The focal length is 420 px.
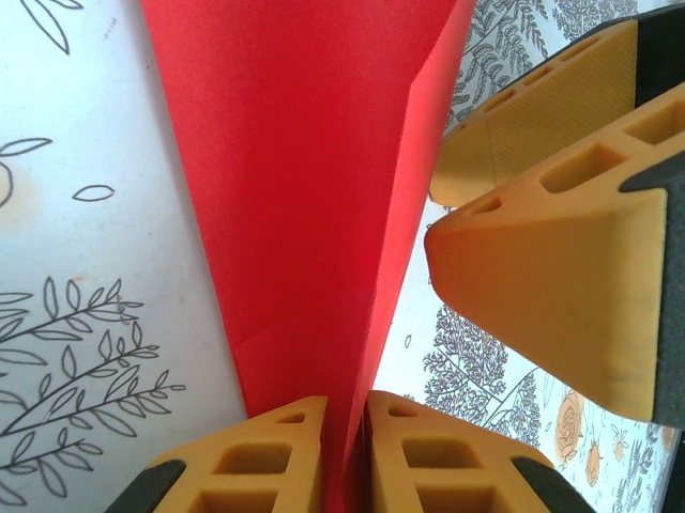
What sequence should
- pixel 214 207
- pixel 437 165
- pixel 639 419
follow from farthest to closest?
pixel 437 165 > pixel 214 207 > pixel 639 419

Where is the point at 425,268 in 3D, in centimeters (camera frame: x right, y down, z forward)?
(2.6, 0.4, 12.5)

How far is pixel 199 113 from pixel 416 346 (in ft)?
0.276

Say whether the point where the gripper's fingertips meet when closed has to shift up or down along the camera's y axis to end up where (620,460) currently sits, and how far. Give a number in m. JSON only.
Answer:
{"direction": "down", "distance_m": 0.079}

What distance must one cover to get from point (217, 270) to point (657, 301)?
7.0cm

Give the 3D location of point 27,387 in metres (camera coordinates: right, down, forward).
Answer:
(-0.047, 0.020, 0.063)

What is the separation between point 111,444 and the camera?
0.231 feet

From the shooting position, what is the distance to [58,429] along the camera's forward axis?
0.066m

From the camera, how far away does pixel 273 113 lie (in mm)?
77

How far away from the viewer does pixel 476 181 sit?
0.124 meters

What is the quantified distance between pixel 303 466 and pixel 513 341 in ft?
0.129

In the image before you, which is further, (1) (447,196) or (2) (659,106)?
(1) (447,196)

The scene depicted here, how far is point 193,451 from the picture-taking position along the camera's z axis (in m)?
0.067

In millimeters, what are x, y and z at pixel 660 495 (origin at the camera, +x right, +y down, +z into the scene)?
(219, 162, 284)

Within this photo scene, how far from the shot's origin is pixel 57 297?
0.217ft

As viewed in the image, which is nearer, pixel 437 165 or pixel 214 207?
pixel 214 207

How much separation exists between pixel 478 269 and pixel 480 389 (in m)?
0.088

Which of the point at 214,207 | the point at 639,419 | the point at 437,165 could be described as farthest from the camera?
the point at 437,165

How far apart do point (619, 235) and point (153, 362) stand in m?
0.074

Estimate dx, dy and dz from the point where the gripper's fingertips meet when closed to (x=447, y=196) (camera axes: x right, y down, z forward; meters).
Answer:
(0.031, -0.053, 0.034)

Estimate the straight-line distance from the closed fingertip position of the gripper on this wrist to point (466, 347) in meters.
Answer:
0.060

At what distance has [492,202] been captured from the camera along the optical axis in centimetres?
7.0

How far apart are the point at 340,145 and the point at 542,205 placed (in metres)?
0.035

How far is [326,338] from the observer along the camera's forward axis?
83mm

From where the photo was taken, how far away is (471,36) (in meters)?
0.145

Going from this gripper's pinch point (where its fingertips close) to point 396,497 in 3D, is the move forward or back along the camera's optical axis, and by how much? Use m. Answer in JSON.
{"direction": "back", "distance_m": 0.039}

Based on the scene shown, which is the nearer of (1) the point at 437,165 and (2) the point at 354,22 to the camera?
(2) the point at 354,22
